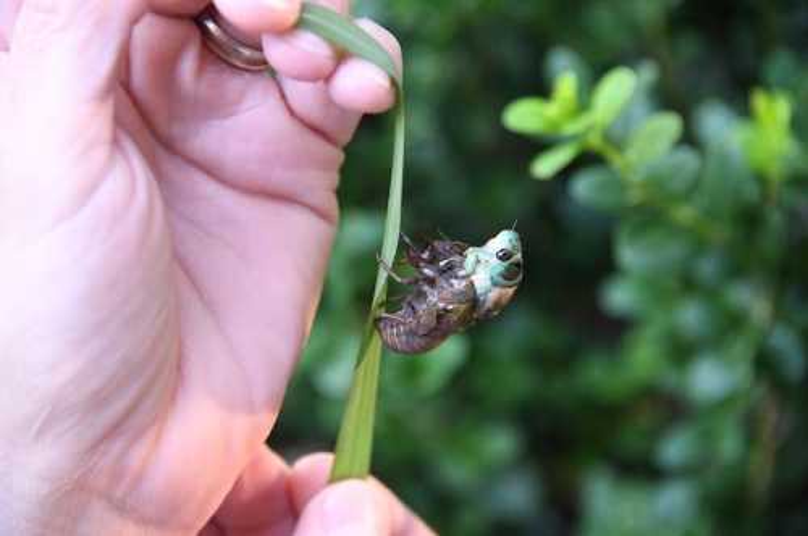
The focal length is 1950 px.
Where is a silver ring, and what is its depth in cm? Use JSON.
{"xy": [228, 44], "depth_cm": 39.7}
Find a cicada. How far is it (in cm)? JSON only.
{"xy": [451, 289], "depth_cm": 39.4}
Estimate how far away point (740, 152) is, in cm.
44.5
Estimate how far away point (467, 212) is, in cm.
55.5
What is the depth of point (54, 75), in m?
0.358
